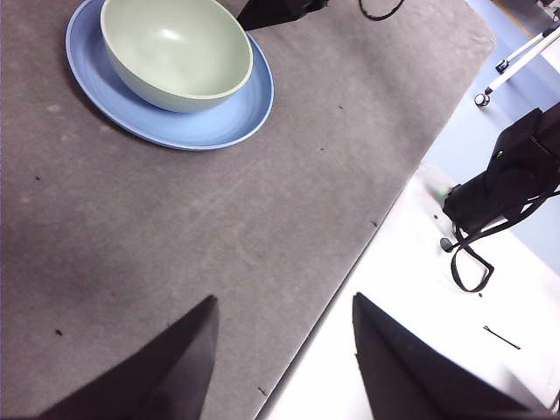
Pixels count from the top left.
- Which way is the bowl near 181,52 from the gripper, left or right? Answer in JSON.
- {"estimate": "left"}
- Gripper needs to face the blue plate near 222,126. What's the shift across and up/down? Measure in centimetres. Answer in JSON. Positive means left and down.
- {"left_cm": 6.7, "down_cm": -0.9}
- What's the remaining forward stroke to the bowl near 181,52? Measure in centimetres. Answer in JSON.
- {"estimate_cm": 35.6}
- The blue plate near 222,126 is how far from the camera? Measure in centimetres. Answer in JSON.
- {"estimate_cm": 41.1}
